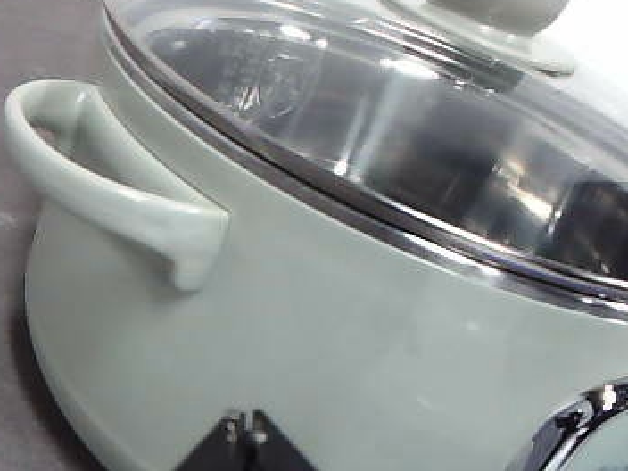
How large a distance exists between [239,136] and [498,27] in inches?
4.24

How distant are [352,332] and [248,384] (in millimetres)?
33

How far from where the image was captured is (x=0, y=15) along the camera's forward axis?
1.967 feet

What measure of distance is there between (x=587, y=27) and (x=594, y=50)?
0.04 m

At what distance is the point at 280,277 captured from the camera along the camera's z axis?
0.20 meters

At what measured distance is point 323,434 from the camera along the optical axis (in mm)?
207

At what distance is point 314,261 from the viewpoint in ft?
0.64

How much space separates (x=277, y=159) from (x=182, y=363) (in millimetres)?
64

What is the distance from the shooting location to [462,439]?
205mm

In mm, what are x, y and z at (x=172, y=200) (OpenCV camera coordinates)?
(-35, -9, 198)

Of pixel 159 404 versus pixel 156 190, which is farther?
pixel 159 404

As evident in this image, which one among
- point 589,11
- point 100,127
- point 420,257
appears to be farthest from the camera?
point 589,11

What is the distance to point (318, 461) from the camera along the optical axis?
21.0 centimetres

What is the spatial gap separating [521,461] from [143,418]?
0.10 m

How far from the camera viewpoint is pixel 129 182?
20.7 centimetres

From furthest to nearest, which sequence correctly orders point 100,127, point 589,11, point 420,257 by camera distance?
point 589,11 → point 100,127 → point 420,257

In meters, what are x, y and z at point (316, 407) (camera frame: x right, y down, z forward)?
(0.001, 0.044, 0.205)

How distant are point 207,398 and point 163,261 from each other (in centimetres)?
3.9

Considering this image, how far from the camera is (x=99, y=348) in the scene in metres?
0.24

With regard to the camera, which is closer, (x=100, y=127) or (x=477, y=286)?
(x=477, y=286)

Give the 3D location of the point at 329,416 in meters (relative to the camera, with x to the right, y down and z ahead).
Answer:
(0.004, 0.046, 0.205)

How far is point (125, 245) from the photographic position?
8.77 inches

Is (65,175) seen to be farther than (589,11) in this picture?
No
